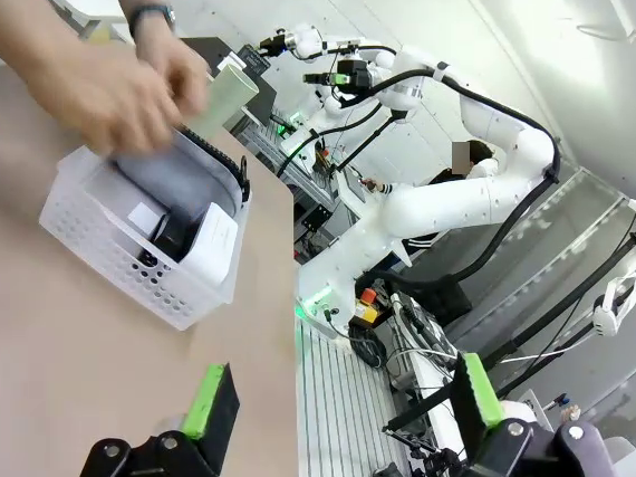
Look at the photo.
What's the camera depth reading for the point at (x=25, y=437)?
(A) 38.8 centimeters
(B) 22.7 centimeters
B
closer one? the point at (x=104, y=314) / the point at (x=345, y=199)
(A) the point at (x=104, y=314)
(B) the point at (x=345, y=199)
A
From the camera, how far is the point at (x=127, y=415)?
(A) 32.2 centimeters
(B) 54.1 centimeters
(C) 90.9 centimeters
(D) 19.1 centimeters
A
